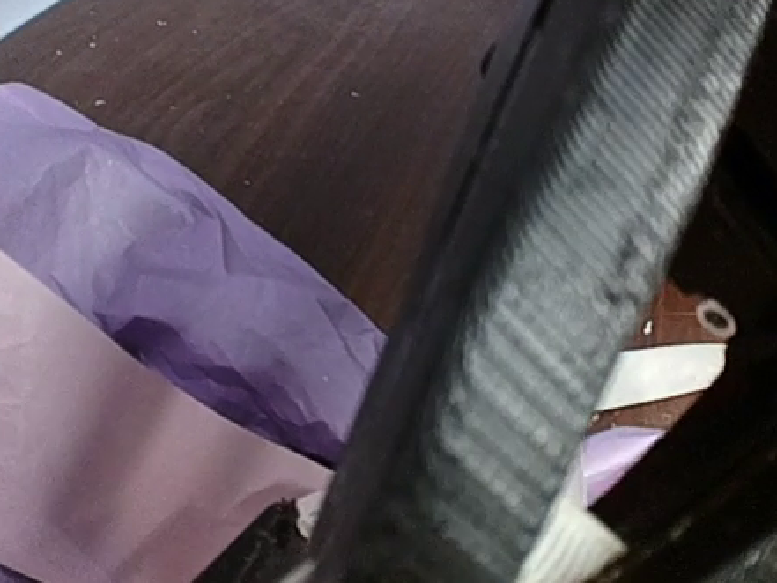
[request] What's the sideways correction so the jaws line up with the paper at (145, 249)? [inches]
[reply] left 4.2
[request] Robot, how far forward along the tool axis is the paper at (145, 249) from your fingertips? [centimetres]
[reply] 9.8
